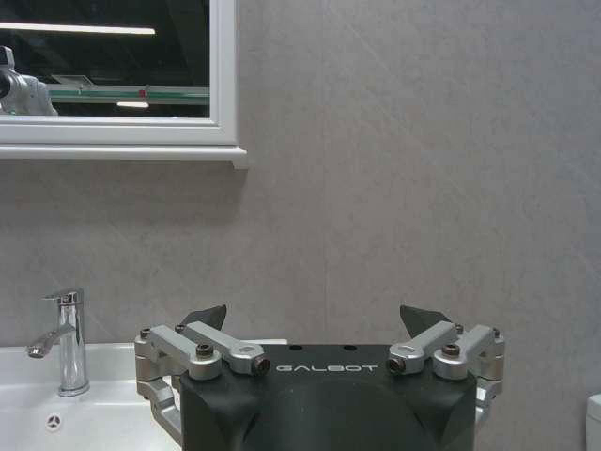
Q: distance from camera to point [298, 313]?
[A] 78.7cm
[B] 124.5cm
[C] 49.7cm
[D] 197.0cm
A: A
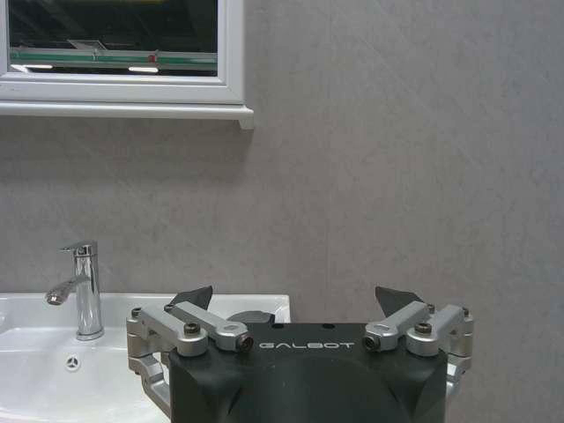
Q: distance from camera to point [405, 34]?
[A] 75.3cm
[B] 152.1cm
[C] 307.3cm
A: A
